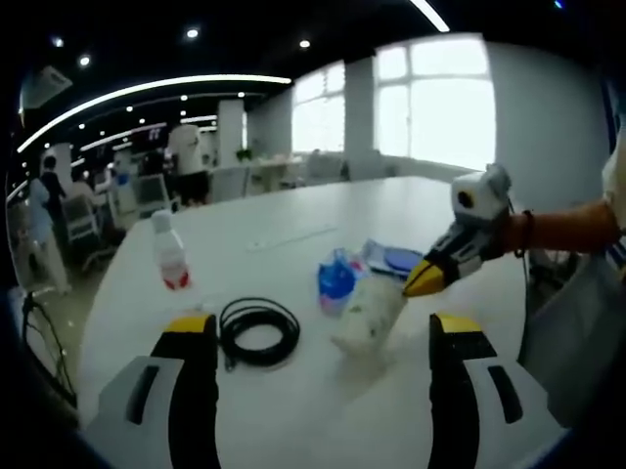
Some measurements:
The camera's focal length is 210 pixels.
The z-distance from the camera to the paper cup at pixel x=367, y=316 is 19.3 cm.
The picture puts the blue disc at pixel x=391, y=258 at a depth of 43.5 cm.
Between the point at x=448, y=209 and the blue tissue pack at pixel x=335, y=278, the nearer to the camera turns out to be the blue tissue pack at pixel x=335, y=278.
